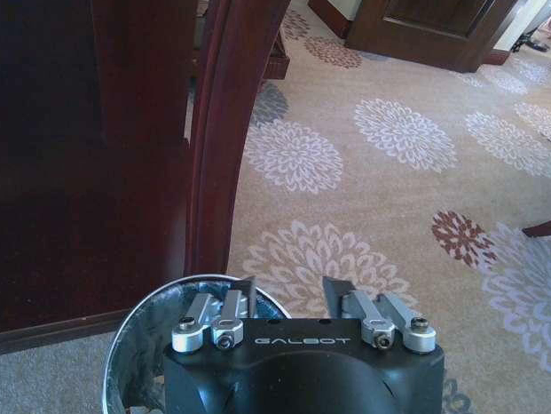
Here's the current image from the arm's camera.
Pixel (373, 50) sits 182.3 centimetres from the camera.
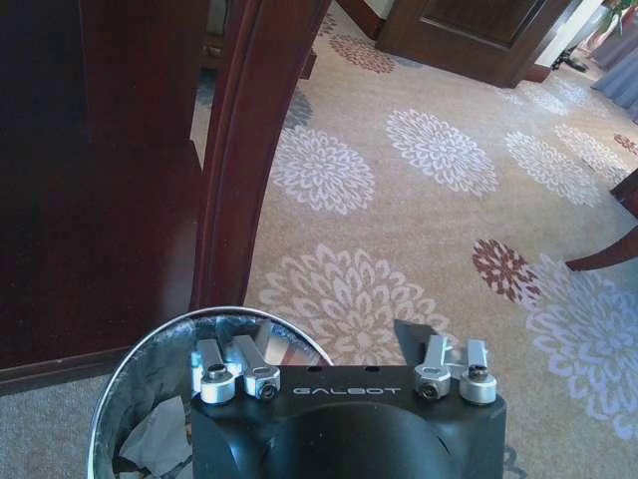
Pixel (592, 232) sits 135.7 centimetres from the camera.
